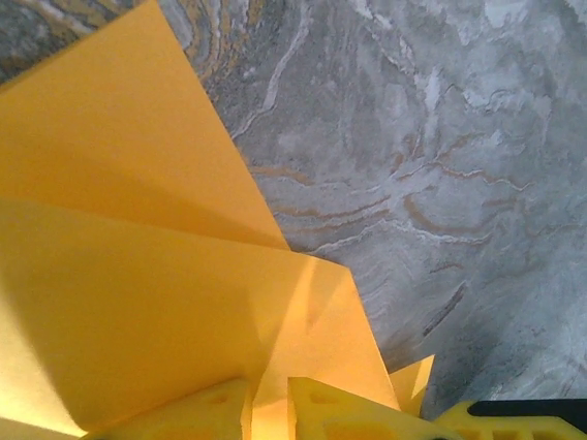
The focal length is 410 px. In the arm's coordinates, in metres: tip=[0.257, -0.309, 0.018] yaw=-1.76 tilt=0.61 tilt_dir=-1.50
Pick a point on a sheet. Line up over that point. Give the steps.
Sheet: at (132, 310)
Going straight down, the gripper lands at: (267, 400)
Gap right in the image ≈ -0.028 m
Gap up in the image ≈ 0.031 m
Image right, in the arm's axes = (cos(yaw), sin(yaw)) = (cos(-1.76), sin(-1.76)) = (-0.188, -0.982)
Image up, in the arm's axes = (-sin(yaw), cos(yaw)) = (0.982, -0.188)
Move = gap right * image right + gap up * image up = -0.028 * (-0.188, -0.982) + 0.031 * (0.982, -0.188) = (0.036, 0.022) m
Goal = tip + move = (0.257, -0.309) + (0.036, 0.022) = (0.293, -0.287) m
Distance to move = sqrt(0.036^2 + 0.022^2) = 0.042 m
Lined up before the move (within 0.02 m)? 0.042 >= 0.02, so no
